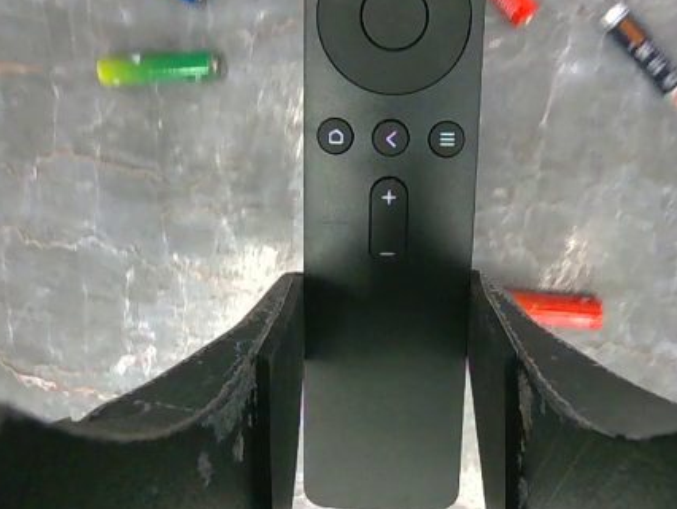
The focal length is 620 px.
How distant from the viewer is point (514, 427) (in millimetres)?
83

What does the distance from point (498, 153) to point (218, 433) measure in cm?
16.8

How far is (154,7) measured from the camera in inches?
8.95

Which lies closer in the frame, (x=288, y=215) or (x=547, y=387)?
(x=547, y=387)

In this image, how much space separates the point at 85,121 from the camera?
0.241 m

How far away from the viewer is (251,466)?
0.265 feet

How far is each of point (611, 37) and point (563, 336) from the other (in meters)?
0.105

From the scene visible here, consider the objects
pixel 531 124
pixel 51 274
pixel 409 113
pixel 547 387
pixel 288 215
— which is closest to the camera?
pixel 547 387

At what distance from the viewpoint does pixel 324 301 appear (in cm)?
14.2

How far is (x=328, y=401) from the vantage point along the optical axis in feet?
0.488

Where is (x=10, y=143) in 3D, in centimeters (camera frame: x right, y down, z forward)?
(-12.6, -4.3, 24.9)

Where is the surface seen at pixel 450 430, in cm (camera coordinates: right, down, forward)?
(2.7, 4.1, 14.8)

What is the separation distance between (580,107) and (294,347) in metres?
0.141

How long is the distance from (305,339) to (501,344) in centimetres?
5.3

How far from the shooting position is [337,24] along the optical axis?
12.5 centimetres

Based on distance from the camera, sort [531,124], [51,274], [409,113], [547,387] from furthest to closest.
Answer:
1. [51,274]
2. [531,124]
3. [409,113]
4. [547,387]

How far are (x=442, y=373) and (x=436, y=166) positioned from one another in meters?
0.048

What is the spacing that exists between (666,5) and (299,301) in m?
0.161

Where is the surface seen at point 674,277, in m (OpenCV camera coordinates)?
(0.117, 0.008, 0.207)

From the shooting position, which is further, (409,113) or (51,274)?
(51,274)

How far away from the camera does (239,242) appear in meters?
0.237

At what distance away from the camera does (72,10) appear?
0.768 feet

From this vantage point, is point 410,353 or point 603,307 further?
point 603,307
